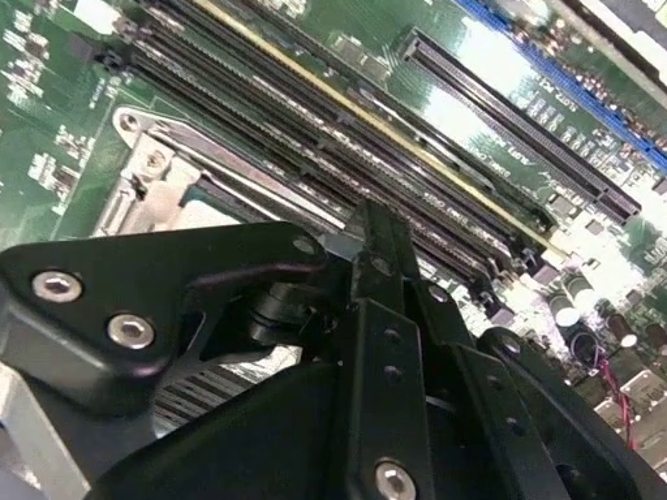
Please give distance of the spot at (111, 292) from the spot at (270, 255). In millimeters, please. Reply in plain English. Straight-line distance, the spot at (111, 292) to the spot at (270, 255): 36 mm.
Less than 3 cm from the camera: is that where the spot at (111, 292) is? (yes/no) No.
